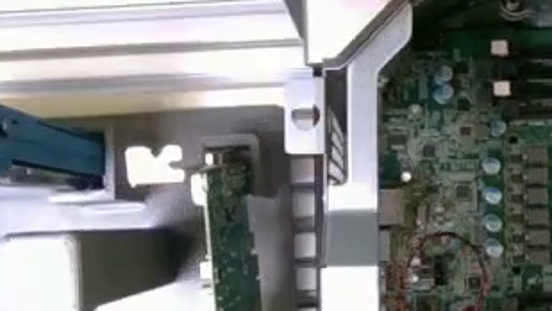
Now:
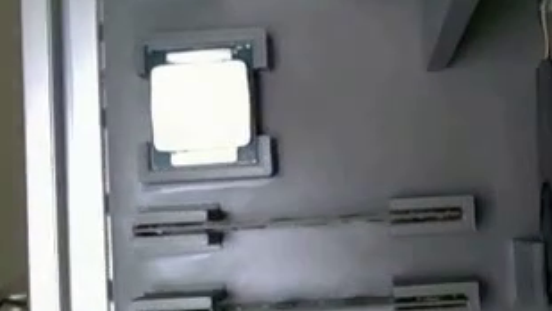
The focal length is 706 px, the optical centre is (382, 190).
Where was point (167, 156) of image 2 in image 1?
out of view
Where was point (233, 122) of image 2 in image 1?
out of view
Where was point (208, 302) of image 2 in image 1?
out of view
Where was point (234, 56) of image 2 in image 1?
out of view
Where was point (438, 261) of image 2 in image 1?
out of view
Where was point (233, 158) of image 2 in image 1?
out of view
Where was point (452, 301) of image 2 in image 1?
out of view
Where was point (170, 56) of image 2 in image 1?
out of view
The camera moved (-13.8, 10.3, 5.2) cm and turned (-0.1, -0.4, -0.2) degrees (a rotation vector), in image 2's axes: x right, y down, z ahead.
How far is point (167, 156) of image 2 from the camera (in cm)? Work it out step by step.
In image 1: out of view, so can't triangulate
Depth by eye: about 30.2 cm
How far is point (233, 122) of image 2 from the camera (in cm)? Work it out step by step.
In image 1: out of view, so can't triangulate
Depth by eye: about 30.0 cm
